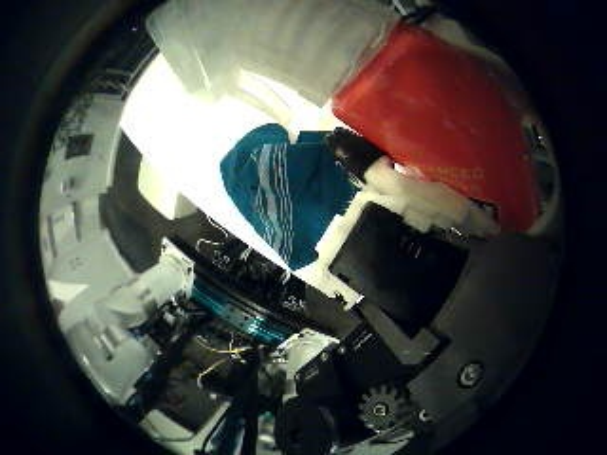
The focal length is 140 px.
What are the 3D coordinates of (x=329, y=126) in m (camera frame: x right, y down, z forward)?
(0.062, -0.217, 0.281)

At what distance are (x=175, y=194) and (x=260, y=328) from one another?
35.26 inches

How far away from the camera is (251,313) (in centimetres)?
35.1

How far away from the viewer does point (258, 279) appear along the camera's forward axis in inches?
30.00

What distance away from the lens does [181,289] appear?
332 millimetres

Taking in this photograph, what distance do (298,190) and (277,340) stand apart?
44.9cm

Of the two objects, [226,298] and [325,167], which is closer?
[325,167]

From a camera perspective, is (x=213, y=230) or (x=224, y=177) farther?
(x=213, y=230)

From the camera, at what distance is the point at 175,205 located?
727mm

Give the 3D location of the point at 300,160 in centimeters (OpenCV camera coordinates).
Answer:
(-0.1, -9.1, 19.9)

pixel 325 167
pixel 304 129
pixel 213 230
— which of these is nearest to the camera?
pixel 325 167

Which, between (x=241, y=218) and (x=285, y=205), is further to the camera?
(x=241, y=218)

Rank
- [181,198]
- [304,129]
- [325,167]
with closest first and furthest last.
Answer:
[325,167]
[304,129]
[181,198]

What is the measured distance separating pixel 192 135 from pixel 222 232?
875 millimetres

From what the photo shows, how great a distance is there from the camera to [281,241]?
0.966 ft

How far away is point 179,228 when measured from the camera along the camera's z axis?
1113 millimetres

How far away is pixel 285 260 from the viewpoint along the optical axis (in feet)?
0.97

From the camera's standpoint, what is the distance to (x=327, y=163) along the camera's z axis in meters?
0.20

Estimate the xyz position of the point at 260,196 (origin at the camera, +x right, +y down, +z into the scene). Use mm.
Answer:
(-71, -49, 250)

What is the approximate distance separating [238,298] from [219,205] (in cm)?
25.3

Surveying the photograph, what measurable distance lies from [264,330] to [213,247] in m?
0.98

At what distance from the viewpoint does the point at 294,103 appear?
27.4 centimetres

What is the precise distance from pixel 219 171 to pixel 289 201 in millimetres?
230
